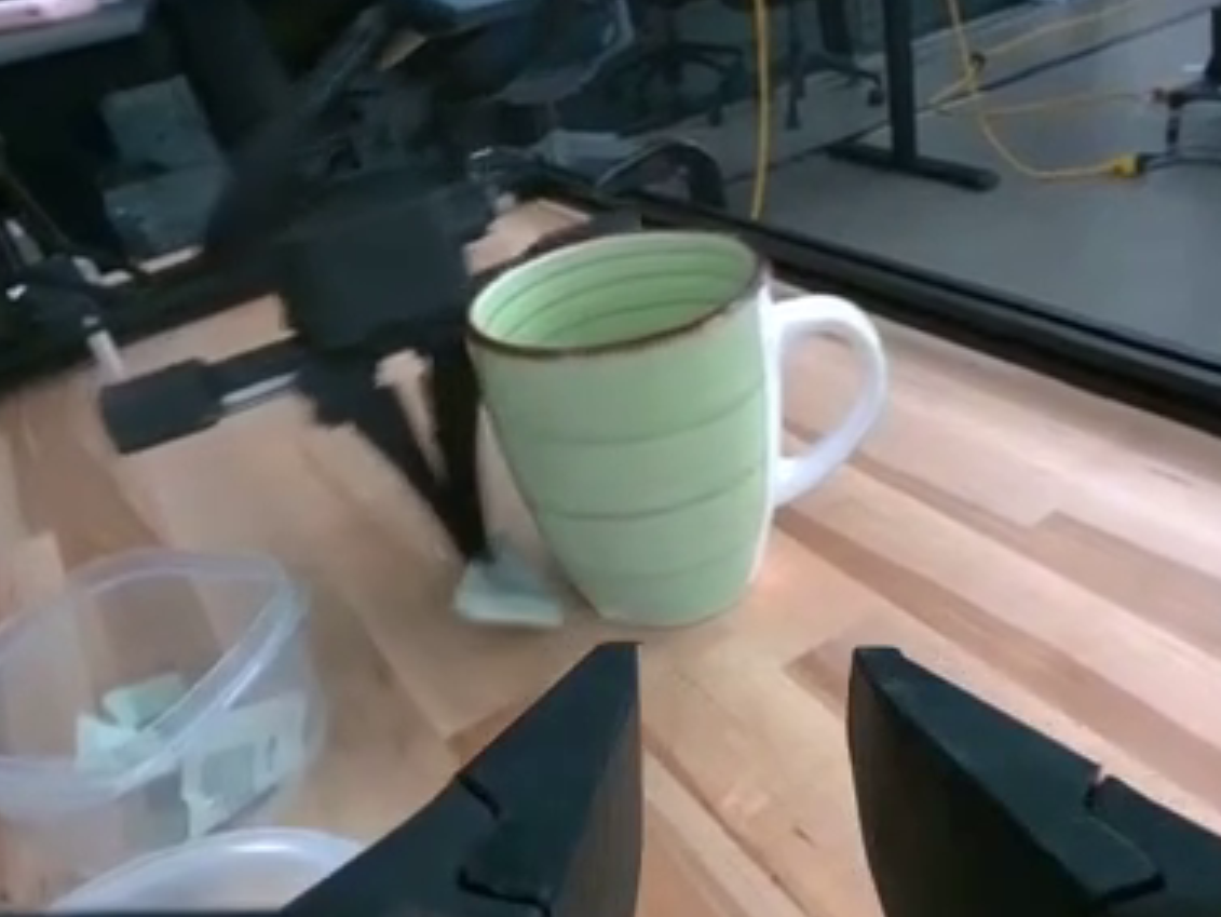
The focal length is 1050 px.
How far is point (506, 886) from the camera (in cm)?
6.1
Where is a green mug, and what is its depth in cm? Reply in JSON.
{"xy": [587, 409], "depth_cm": 28.7}
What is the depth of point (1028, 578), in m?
0.321
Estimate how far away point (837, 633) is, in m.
0.316
